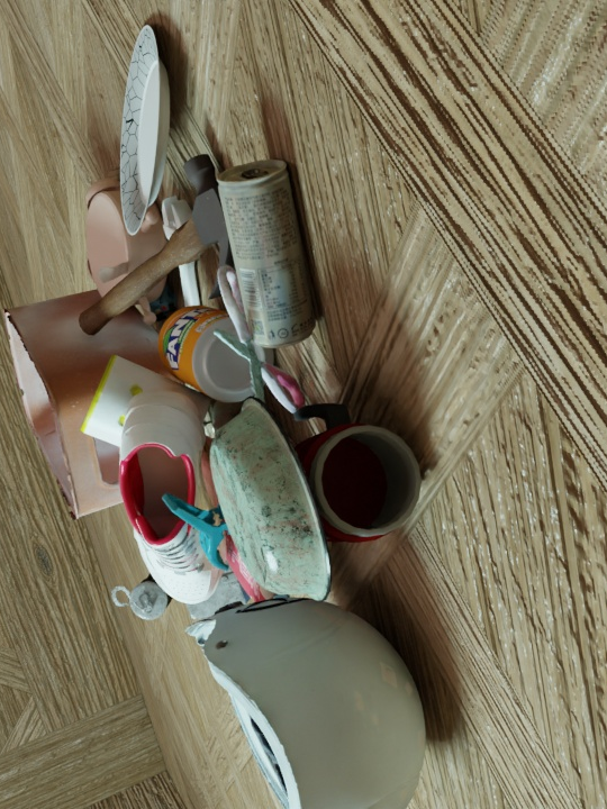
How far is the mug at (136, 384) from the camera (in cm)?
101.4
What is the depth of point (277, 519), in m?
0.968
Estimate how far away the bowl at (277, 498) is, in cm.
74.9
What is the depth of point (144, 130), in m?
0.958
